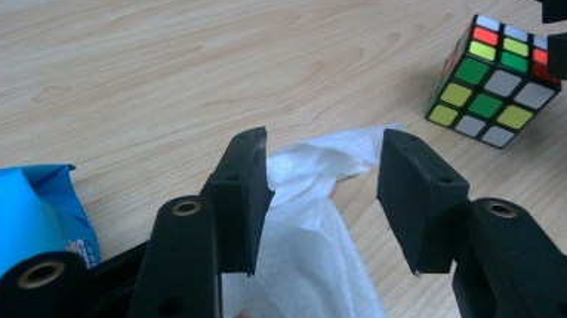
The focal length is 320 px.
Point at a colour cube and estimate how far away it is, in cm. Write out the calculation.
Location: (496, 88)
Endpoints: (477, 138), (521, 29)
Size in pixels = sqrt((521 - 477)**2 + (138 - 29)**2) = 118 px
Real size ~ 7.5 cm
Distance = focal length * real size / size in pixels = 320 * 7.5 / 118 = 20.3 cm
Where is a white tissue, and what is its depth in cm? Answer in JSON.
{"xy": [308, 286], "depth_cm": 14.4}
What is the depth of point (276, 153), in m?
0.191
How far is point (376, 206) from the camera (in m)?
0.180
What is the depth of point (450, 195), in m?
0.071
